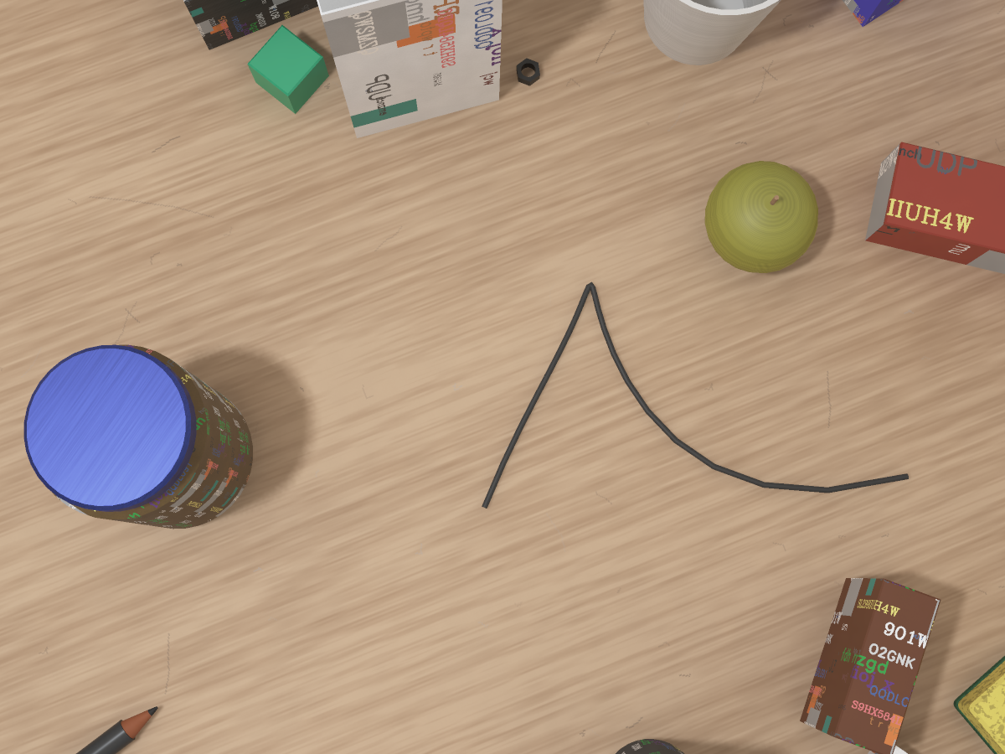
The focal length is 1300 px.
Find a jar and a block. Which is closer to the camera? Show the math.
Jar: pixel (136, 439), depth ≈ 58.1 cm
Block: pixel (288, 69), depth ≈ 73.1 cm
Compare the depths: 58.1 < 73.1
Answer: jar
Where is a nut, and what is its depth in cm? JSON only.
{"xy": [528, 64], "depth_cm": 76.0}
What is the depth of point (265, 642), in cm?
71.3
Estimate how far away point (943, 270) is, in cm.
75.0
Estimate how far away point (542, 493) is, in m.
0.727
